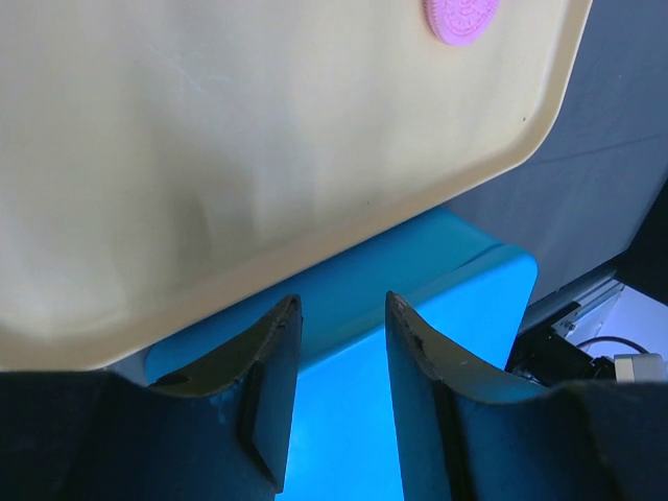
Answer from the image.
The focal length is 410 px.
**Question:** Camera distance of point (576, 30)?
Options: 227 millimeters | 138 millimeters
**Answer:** 227 millimeters

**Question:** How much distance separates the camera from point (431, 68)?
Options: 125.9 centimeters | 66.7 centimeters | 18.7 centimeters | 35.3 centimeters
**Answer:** 18.7 centimeters

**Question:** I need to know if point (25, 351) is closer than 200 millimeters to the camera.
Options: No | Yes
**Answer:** Yes

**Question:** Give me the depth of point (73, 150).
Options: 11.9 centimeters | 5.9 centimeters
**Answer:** 11.9 centimeters

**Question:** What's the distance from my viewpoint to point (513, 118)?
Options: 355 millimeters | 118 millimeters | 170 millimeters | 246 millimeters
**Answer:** 246 millimeters

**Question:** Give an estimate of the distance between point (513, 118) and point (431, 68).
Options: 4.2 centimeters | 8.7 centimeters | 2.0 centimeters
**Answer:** 8.7 centimeters

